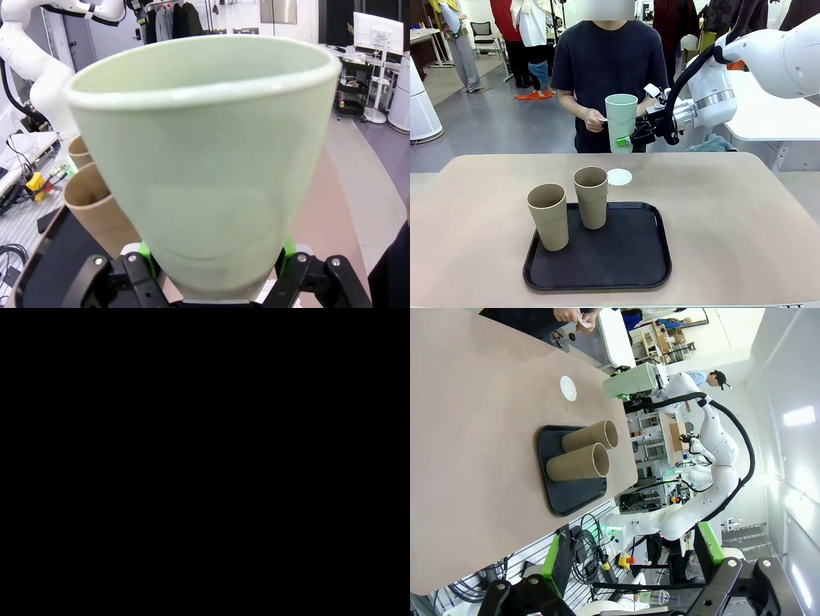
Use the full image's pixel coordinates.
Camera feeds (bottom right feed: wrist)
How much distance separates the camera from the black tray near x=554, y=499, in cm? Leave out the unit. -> 62.1
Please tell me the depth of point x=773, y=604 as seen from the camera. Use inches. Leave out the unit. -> 2.5
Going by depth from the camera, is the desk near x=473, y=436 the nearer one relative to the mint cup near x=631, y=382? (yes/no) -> Yes.
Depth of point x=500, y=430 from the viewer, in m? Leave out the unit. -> 0.487
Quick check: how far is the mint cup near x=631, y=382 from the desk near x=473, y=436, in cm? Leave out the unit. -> 48.4
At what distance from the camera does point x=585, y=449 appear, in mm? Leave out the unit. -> 563
